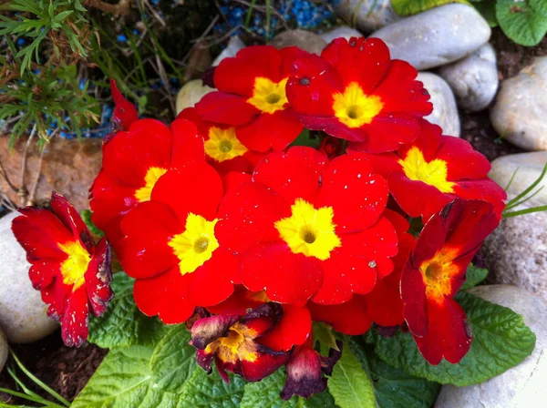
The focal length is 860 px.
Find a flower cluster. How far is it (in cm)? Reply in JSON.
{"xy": [291, 213], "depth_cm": 21.8}
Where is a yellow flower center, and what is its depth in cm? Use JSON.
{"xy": [309, 230], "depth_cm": 21.8}
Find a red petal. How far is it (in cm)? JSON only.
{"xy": [281, 273], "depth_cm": 20.4}
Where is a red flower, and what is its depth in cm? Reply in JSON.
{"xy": [310, 227], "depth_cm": 21.8}
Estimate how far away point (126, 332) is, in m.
0.261
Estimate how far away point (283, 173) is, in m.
0.216
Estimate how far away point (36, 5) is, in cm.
23.7
